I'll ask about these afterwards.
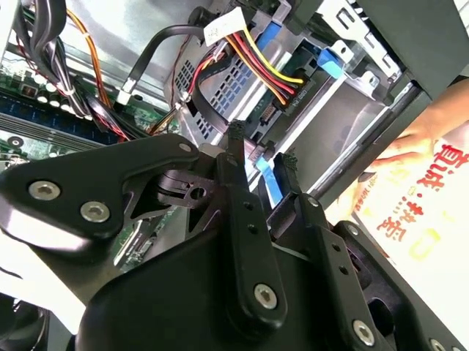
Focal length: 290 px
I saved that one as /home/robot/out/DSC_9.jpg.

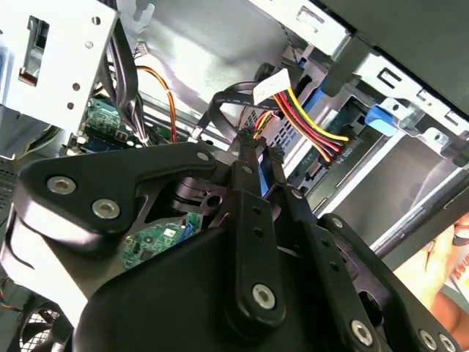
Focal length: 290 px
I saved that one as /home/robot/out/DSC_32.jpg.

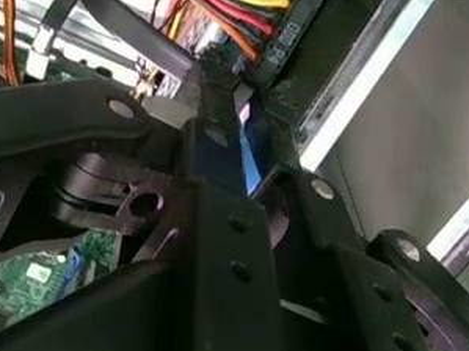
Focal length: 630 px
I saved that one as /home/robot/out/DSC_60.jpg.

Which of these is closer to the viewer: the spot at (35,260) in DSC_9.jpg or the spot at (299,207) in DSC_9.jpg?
The spot at (35,260) in DSC_9.jpg
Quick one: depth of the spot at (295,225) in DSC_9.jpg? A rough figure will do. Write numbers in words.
One hundred sixteen millimetres
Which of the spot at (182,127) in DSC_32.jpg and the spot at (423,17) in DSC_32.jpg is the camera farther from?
The spot at (182,127) in DSC_32.jpg
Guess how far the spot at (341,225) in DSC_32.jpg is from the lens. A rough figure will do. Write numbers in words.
One hundred eighteen millimetres
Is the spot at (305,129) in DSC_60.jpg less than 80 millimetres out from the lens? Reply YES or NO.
NO
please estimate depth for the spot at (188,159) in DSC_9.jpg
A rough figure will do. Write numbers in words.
One hundred five millimetres
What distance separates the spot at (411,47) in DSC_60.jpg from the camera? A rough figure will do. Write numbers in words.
Two hundred seventy-seven millimetres
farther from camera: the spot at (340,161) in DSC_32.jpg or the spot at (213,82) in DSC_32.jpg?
The spot at (213,82) in DSC_32.jpg
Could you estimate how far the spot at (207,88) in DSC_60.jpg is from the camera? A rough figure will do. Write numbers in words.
One hundred thirty-nine millimetres
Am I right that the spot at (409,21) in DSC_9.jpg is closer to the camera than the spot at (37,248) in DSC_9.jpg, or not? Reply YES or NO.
NO
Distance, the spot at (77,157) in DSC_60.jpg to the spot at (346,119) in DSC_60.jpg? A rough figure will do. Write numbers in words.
Eighty-five millimetres
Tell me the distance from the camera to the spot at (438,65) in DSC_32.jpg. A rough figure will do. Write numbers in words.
One hundred twenty-five millimetres
